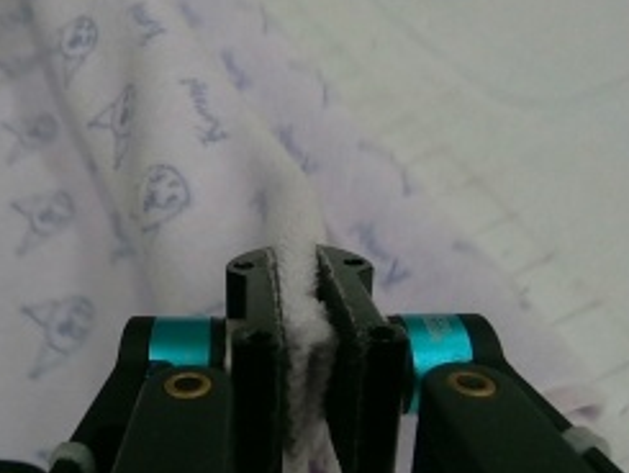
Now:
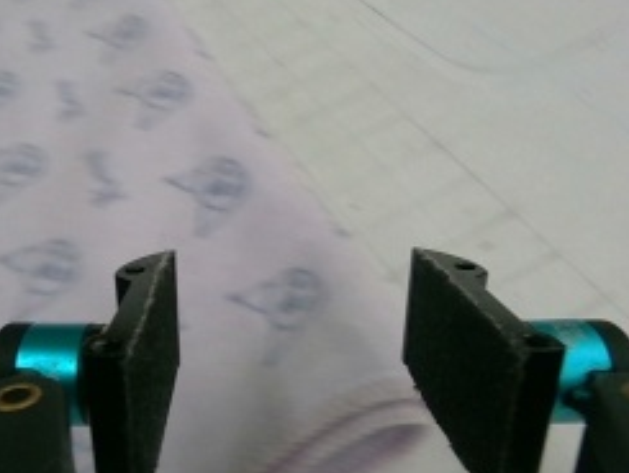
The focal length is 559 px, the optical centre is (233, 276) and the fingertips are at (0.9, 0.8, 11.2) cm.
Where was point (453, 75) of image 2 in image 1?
[492, 107]
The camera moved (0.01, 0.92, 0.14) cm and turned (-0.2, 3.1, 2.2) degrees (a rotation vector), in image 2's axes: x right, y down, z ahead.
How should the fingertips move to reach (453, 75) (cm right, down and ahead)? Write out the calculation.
Match in image 1: (492, 107)
Lens distortion: small
Corrected for the turn = (492, 107) rotated by (0.2, -3.1, -2.2) degrees = (450, 100)
Disparity in y = 100 − 75 = 25 px
Pixels from centre = 100 − 276 = -176 px
Depth = (focal length × move down − pixels from centre × move ahead) ÷ disparity = (559 × 0.92 − (-176) × 0.14) ÷ 25 = (514.28 − (-24.64)) ÷ 25 = 538.92 ÷ 25 = 21.6 cm
Right of the camera = (x − centre x) × depth ÷ focal length = (453 − 233) × 21.6 ÷ 559 = 8.5 cm
Down from the camera = (y − centre y) × depth ÷ focal length = (75 − 276) × 21.6 ÷ 559 = -7.8 cm
Offset = (right, down, depth) − fingertips = (8.5, -7.8, 21.6) − (0.9, 0.8, 11.2) = (7.6, -8.6, 10.4) cm
Between the fingers? no
